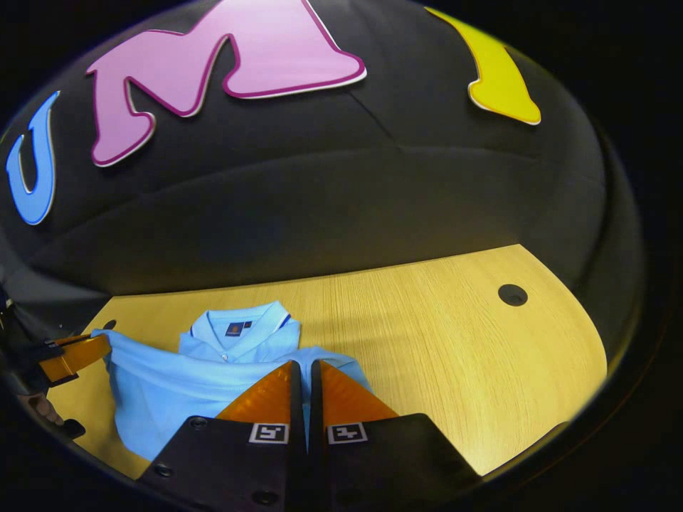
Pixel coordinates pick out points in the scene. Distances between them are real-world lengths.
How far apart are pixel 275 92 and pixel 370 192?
184 mm

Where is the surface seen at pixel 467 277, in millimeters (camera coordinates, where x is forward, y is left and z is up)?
(351, -219, -40)

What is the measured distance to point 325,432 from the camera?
0.06m

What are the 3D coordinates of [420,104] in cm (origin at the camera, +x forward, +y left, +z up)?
(20.5, -10.5, 20.3)

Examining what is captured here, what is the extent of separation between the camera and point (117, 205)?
220 mm

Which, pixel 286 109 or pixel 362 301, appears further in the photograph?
pixel 362 301

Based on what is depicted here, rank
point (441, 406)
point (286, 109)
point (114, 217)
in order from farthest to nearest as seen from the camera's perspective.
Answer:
point (114, 217) > point (286, 109) > point (441, 406)

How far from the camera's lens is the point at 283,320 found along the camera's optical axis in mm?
320

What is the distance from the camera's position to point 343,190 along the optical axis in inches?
11.14

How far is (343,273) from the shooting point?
1.344 feet

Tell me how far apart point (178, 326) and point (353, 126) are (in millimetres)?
446

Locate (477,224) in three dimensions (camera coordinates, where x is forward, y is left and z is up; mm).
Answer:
(350, -244, 63)

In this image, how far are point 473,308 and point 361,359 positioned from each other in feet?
0.60

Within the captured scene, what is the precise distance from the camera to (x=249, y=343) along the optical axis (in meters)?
0.28

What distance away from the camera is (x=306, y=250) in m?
0.35

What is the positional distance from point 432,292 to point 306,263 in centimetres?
21.4

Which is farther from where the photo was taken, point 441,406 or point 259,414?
point 441,406

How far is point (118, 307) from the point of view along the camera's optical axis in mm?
357

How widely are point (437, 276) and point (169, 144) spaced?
0.46 metres

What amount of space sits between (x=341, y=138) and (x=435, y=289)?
280mm

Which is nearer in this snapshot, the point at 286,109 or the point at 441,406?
the point at 441,406

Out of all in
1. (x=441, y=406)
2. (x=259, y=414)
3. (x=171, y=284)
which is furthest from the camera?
(x=171, y=284)

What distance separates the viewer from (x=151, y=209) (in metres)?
0.24
